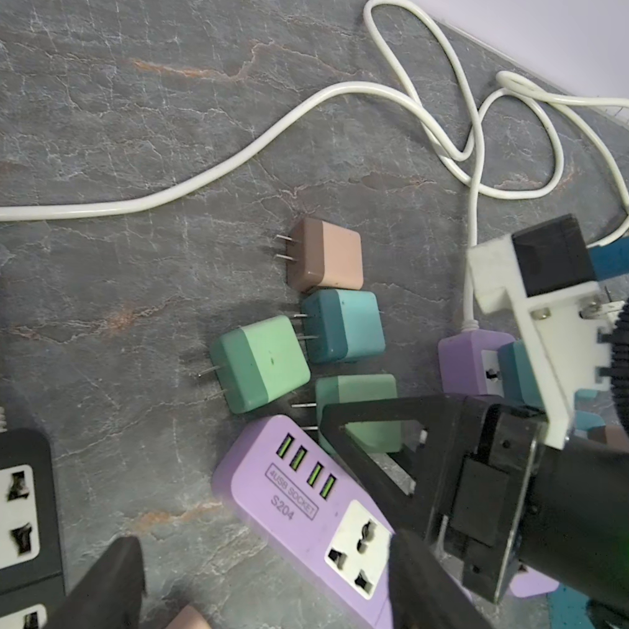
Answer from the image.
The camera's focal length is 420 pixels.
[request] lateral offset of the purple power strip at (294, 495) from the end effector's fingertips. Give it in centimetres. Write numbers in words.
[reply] right two centimetres
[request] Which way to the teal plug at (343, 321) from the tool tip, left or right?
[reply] right
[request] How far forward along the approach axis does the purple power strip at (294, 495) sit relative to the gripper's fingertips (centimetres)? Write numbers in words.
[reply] nine centimetres
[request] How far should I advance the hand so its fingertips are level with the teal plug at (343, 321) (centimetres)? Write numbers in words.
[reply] seventeen centimetres
